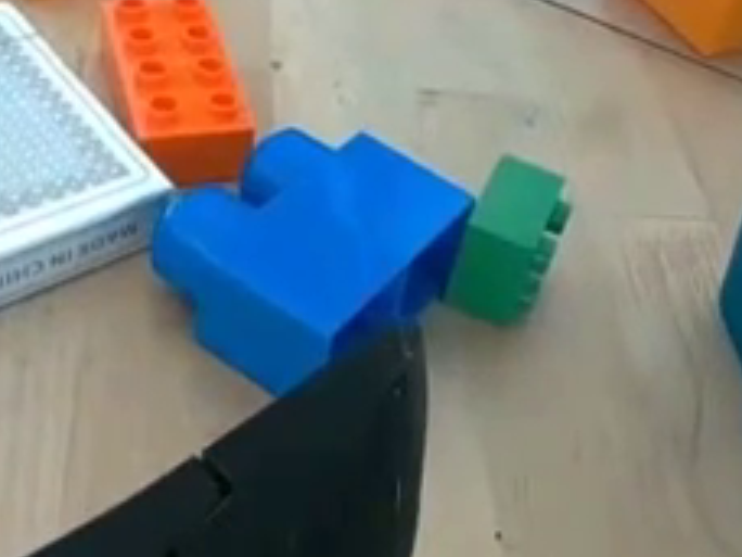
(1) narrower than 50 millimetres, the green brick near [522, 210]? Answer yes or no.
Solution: Yes
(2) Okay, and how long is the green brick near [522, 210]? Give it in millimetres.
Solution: Around 44 millimetres
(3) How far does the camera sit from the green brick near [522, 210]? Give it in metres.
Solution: Around 0.277 metres
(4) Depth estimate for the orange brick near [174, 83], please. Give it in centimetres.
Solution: Around 30.0 centimetres
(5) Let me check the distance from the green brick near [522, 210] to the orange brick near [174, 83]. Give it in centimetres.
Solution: Around 10.8 centimetres
